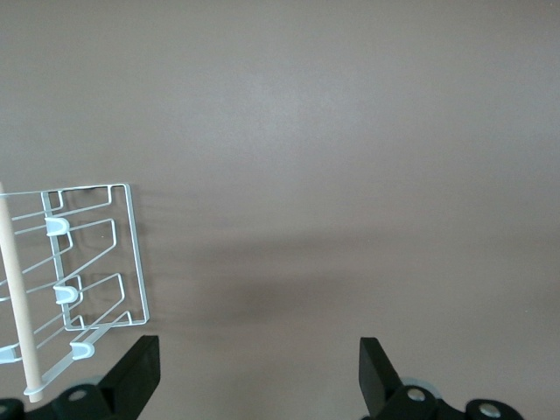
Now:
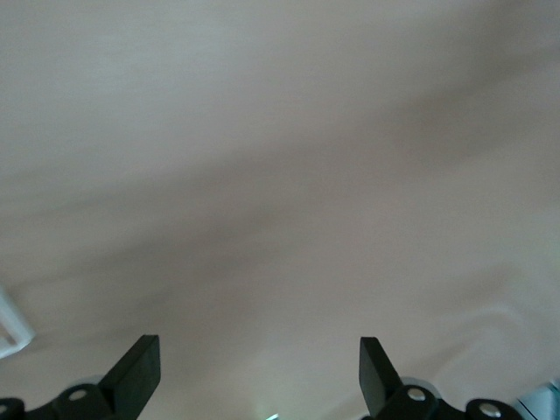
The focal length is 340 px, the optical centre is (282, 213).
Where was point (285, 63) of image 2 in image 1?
[403, 150]
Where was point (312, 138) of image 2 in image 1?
[413, 215]
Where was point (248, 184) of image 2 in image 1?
[348, 240]
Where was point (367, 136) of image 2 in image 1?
[463, 224]
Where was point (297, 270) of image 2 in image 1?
[371, 329]
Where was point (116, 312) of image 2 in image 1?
[212, 318]
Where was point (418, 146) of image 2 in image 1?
[513, 244]
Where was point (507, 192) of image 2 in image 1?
out of view
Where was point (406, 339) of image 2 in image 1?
out of view
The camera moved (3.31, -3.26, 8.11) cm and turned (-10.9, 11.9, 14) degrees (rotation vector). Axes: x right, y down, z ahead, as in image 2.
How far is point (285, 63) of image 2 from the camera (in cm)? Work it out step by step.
Same point in image 1: (403, 150)
Lens distortion: small
Corrected for the turn = (403, 150) rotated by (10.9, -11.9, -14) degrees = (307, 65)
Disparity in x = 307 − 285 = 22 px
Pixels from centre = 307 − 282 = 25 px
Depth = (focal length × move right − pixels from centre × move ahead) / disparity = (340 × 3.31 − 25 × 8.11) / 22 = (1125.4 − 202.75) / 22 = 922.65 / 22 = 41.9 cm
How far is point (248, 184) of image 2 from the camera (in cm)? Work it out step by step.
Same point in image 1: (348, 240)
Lens distortion: small
Corrected for the turn = (348, 240) rotated by (10.9, -11.9, -14) degrees = (274, 168)
Disparity in x = 274 − 248 = 26 px
Pixels from centre = 274 − 282 = -8 px
Depth = (focal length × move right − pixels from centre × move ahead) / disparity = (340 × 3.31 − (-8) × 8.11) / 26 = (1125.4 − (-64.88)) / 26 = 1190.28 / 26 = 45.8 cm
